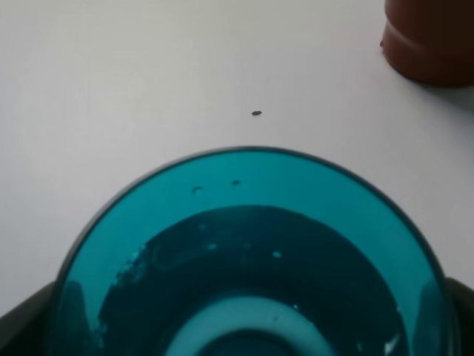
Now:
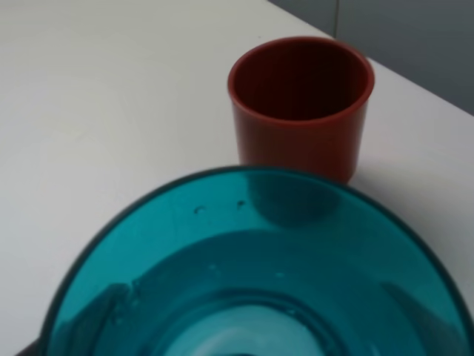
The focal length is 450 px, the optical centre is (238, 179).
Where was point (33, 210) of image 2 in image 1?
[142, 22]
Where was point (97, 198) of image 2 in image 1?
[210, 24]
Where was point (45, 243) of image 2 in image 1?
[151, 54]
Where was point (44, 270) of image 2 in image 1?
[148, 77]
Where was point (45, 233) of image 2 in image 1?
[152, 45]
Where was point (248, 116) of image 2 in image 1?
out of view
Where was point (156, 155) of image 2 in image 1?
out of view
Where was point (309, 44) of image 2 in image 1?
out of view
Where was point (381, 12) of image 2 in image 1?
out of view
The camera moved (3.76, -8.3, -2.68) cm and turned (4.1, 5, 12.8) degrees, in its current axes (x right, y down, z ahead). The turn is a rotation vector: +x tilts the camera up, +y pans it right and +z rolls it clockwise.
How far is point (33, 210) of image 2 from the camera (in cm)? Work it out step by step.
In image 1: (142, 22)
Lens distortion: small
Without the rotation = (142, 22) rotated by (-4.1, -5, -12.8) degrees = (73, 83)
Parallax in y = 83 - 210 = -127 px
Pixels from centre = 83 - 179 = -96 px
Depth = (focal length * move down - pixels from centre * move ahead) / parallax = (450 * (-8.3) - (-96) * (-2.68)) / (-127) = (-3735 - 257.28) / (-127) = -3992.28 / (-127) = 31.4 cm
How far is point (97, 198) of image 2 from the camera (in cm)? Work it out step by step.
In image 1: (210, 24)
Lens distortion: small
Without the rotation = (210, 24) rotated by (-4.1, -5, -12.8) degrees = (142, 72)
Parallax in y = 72 - 198 = -126 px
Pixels from centre = 72 - 179 = -107 px
Depth = (focal length * move down - pixels from centre * move ahead) / parallax = (450 * (-8.3) - (-107) * (-2.68)) / (-126) = (-3735 - 286.76) / (-126) = -4021.76 / (-126) = 31.9 cm
